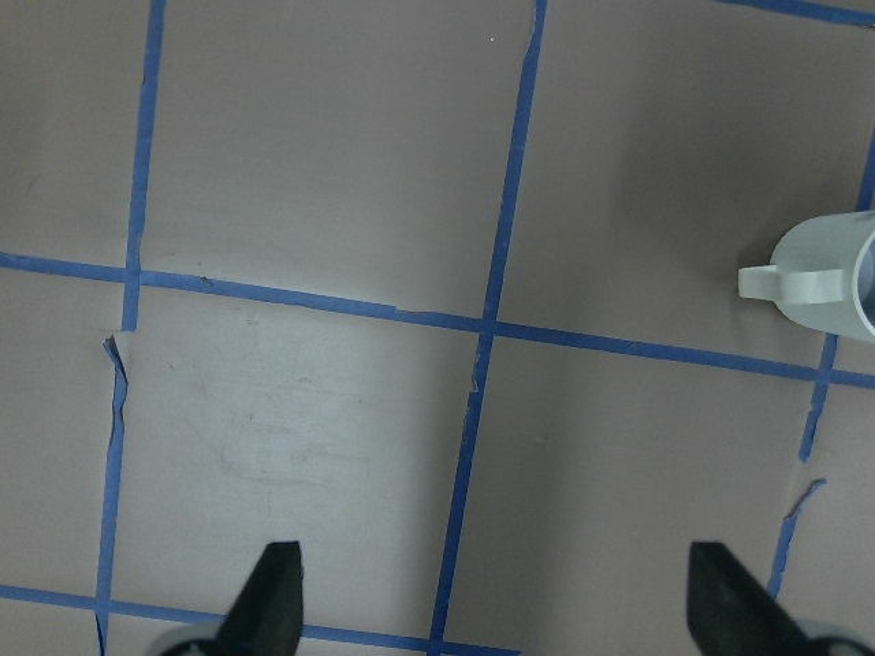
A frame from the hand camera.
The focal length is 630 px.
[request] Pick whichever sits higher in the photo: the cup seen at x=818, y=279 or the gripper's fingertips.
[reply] the cup seen at x=818, y=279
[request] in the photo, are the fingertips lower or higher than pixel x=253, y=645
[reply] higher
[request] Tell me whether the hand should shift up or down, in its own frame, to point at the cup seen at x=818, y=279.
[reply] up
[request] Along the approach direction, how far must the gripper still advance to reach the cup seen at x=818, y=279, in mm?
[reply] 199
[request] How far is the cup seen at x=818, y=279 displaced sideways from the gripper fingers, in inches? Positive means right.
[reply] 7.8
